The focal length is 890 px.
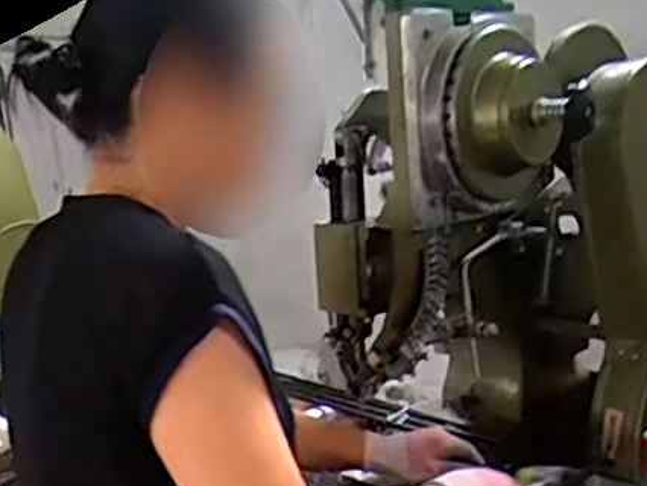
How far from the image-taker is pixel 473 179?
1077 mm

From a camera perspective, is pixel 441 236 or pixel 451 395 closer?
pixel 441 236

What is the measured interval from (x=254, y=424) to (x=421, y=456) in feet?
1.518

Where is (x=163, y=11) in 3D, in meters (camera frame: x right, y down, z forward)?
(-0.151, -0.218, 0.850)

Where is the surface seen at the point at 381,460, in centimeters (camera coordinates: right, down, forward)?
(7.4, 27.5, 111.2)

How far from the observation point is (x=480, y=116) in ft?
3.306

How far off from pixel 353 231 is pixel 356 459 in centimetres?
28.8

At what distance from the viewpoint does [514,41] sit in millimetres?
1054

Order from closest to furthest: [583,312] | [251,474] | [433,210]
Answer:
[251,474] < [433,210] < [583,312]

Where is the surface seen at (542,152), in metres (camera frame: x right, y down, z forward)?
(0.266, -0.109, 1.089)

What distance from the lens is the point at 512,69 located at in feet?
3.395

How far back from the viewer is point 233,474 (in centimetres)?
67.7

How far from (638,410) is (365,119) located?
1.854 ft

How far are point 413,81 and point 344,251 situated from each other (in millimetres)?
248

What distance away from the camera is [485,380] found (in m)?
1.357

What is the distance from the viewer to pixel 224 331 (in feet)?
2.190

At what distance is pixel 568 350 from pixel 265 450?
800 millimetres

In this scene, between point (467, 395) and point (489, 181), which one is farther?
point (467, 395)

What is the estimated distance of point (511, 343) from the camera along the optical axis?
1.337m

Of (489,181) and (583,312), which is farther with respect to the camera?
(583,312)

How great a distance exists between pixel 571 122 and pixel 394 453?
17.75 inches

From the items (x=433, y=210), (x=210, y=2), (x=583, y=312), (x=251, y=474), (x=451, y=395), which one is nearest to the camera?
(x=251, y=474)

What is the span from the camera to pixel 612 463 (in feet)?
3.879
